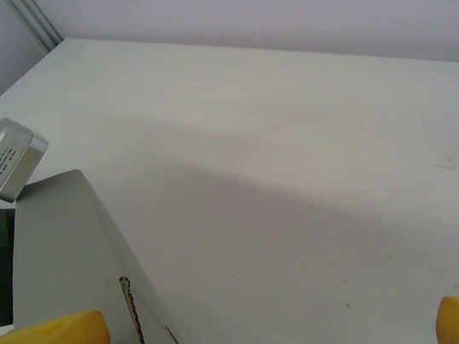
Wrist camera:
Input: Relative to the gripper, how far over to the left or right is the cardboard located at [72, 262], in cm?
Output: Should be 8.3 cm to the left.
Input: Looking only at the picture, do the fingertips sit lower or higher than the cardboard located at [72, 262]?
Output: In the picture, the fingertips appear lower than the cardboard located at [72, 262].
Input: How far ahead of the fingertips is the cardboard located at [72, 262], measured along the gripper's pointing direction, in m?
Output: Roughly 0.046 m ahead of the tips.
